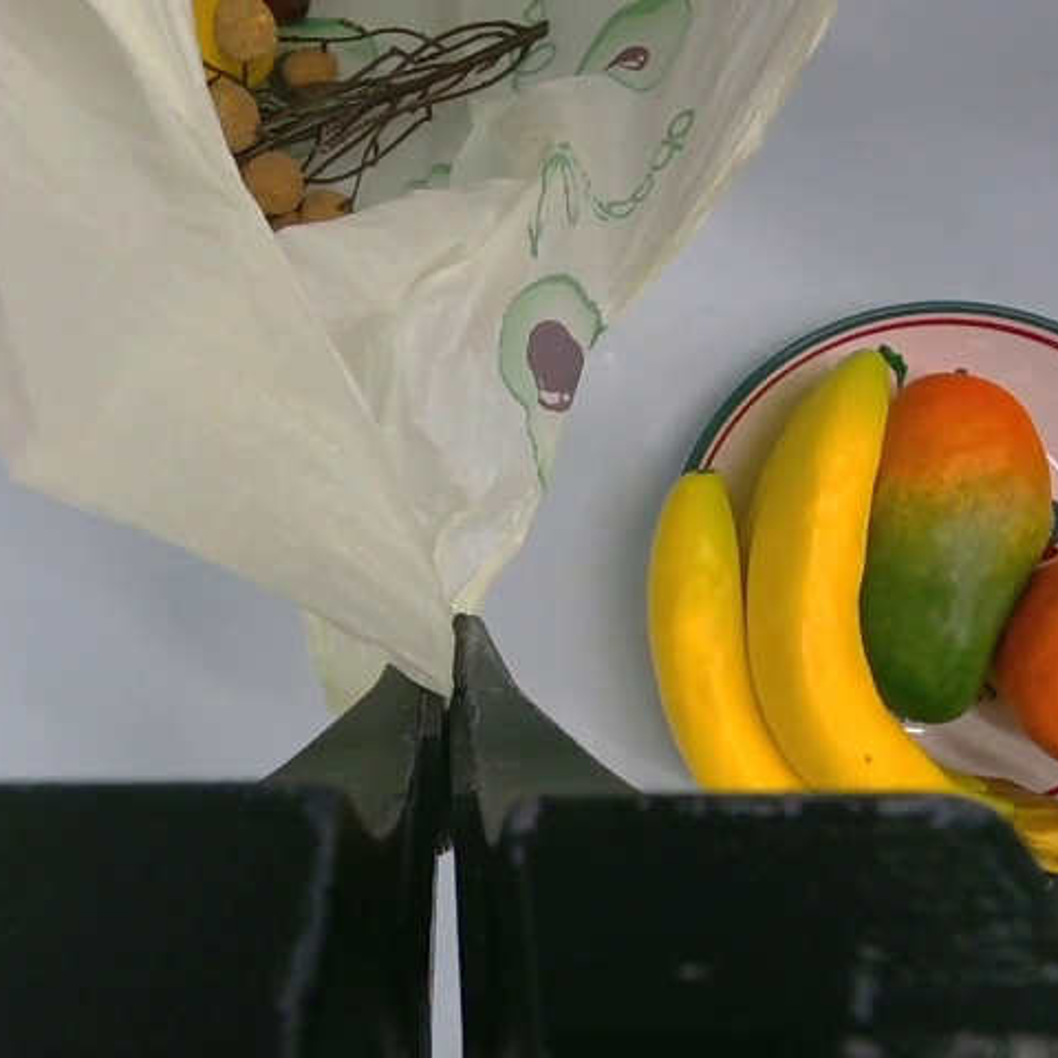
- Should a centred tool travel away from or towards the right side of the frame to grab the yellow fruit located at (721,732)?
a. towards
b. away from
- a. towards
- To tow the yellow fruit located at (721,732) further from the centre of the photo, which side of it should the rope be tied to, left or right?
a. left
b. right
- b. right
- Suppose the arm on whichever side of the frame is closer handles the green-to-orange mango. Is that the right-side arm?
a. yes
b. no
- a. yes
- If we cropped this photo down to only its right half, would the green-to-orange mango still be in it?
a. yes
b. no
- a. yes
